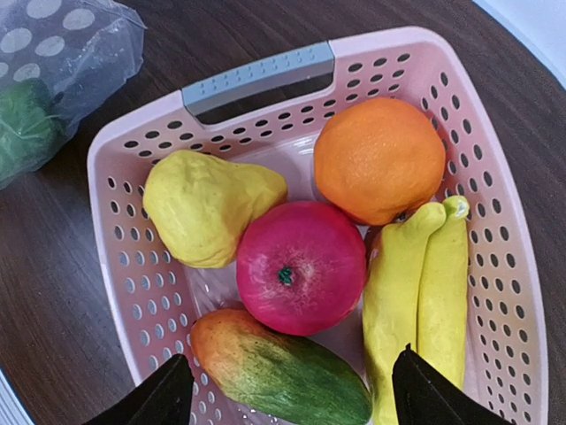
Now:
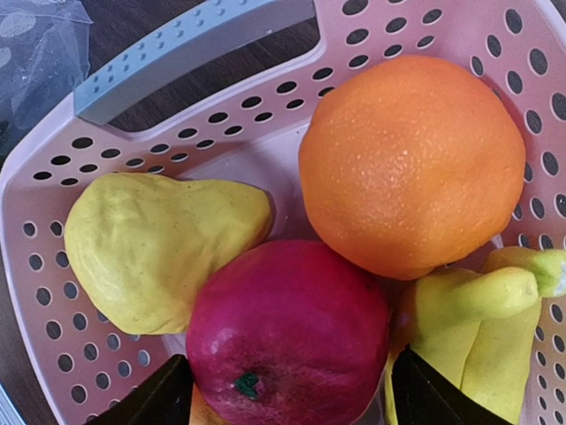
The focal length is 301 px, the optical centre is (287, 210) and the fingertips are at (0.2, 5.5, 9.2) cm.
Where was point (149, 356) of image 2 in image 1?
[180, 299]
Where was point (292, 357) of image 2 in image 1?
[314, 253]
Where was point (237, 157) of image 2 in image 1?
[262, 153]
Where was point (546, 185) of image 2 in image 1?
[463, 173]
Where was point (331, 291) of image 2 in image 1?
[334, 219]
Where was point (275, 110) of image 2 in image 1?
[295, 123]
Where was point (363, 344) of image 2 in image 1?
[352, 250]
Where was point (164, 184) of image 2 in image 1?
[221, 161]
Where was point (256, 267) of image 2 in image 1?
[290, 207]
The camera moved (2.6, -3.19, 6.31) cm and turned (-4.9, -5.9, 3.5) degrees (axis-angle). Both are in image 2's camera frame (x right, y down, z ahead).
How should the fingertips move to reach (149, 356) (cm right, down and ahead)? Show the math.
In image 1: (180, 299)
Lens distortion: too large to triangulate
Estimated depth ≈ 13.9 cm
Right of the camera ≈ -7.6 cm
Down from the camera ≈ 8.0 cm
From the fingertips = (right, down, depth) − fingertips = (-7.6, 8.0, 13.9) − (0.2, 5.5, 9.2) = (-7.8, 2.5, 4.7) cm
Between the fingers? no
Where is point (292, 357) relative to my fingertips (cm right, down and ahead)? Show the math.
In image 1: (314, 253)
Lens distortion: too large to triangulate
Estimated depth ≈ 7.2 cm
Right of the camera ≈ 0.1 cm
Down from the camera ≈ 3.8 cm
From the fingertips = (right, down, depth) − fingertips = (0.1, 3.8, 7.2) − (0.2, 5.5, 9.2) = (-0.1, -1.7, -2.0) cm
Between the fingers? no
